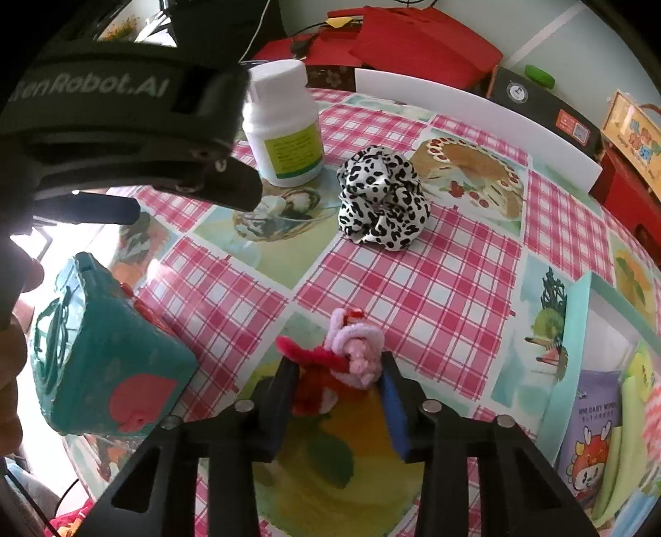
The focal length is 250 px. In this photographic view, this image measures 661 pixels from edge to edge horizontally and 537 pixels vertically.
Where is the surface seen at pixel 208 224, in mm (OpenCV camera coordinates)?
(-106, -56, 188)

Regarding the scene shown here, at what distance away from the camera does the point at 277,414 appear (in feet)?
0.247

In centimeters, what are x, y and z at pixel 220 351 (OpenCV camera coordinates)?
(-6.8, 3.6, 13.8)

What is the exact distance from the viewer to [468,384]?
11.7 centimetres

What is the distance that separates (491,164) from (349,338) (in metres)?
0.226

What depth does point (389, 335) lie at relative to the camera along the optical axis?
0.134 m

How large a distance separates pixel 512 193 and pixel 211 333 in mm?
267

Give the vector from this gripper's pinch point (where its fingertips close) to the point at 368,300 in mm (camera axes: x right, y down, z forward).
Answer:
(18, -31, 16)

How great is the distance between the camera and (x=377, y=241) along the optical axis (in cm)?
15.0

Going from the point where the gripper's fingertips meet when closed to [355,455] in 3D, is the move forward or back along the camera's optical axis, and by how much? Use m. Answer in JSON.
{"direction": "back", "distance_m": 0.022}

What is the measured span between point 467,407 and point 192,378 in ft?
0.524

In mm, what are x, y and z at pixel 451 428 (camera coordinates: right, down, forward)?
(37, 43, 65)

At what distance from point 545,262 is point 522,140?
219 millimetres

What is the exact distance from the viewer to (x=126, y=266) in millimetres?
174

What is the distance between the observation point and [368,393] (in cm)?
12.0

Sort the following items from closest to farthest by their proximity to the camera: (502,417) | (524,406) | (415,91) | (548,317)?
(502,417)
(524,406)
(548,317)
(415,91)

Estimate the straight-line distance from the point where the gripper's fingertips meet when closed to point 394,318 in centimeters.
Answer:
4.0

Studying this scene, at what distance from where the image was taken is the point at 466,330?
0.430ft

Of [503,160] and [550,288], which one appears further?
[503,160]

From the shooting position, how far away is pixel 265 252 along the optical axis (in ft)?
0.551

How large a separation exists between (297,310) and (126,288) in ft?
0.349

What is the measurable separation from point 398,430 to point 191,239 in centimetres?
19.7

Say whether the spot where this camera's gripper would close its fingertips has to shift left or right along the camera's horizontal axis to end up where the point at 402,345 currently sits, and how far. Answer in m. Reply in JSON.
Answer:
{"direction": "right", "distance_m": 0.035}

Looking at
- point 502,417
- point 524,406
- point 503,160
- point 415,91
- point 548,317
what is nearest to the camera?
point 502,417

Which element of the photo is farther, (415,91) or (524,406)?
(415,91)

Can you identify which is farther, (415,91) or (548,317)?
(415,91)

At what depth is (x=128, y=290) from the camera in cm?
11.2
